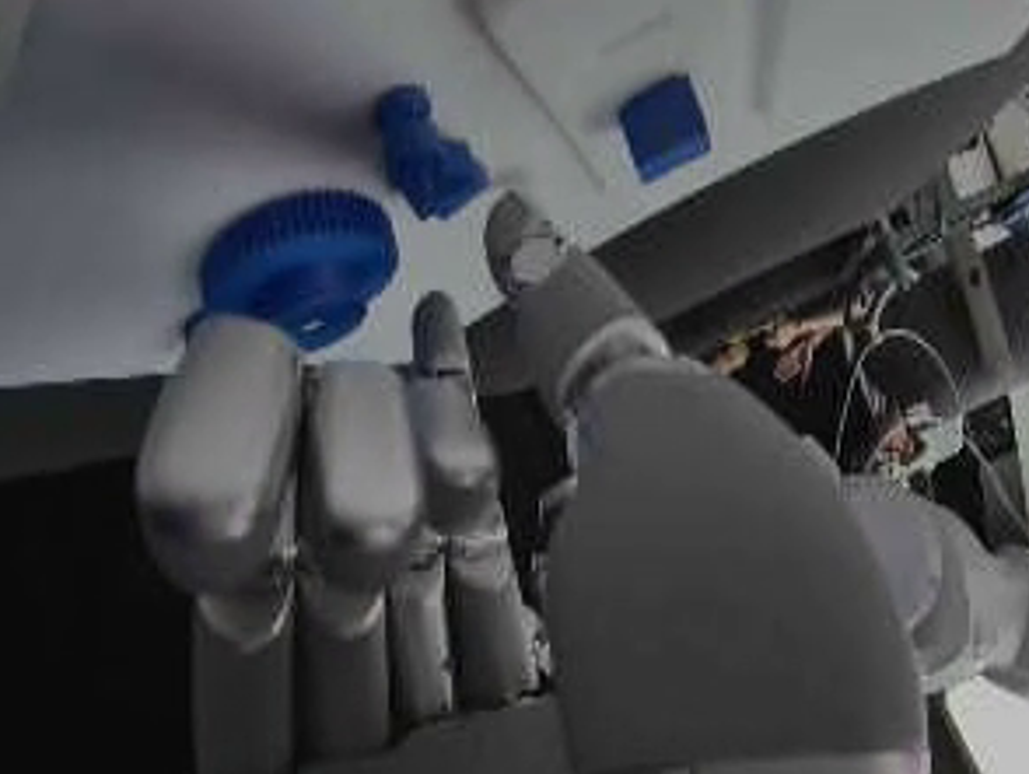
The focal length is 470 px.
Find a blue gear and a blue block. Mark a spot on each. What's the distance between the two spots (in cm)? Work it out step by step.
Blue gear: at (295, 260), depth ≈ 11.1 cm
Blue block: at (663, 124), depth ≈ 11.0 cm
Offset across the image ≈ 10.0 cm
Depth offset = 11.1 - 11.0 = 0.1 cm
Total distance = √(offset across the image² + depth offset²) = √(10.0² + 0.1²) = 10.0 cm
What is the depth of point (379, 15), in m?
0.072
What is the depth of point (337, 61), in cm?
7.6
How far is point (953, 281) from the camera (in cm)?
85.1
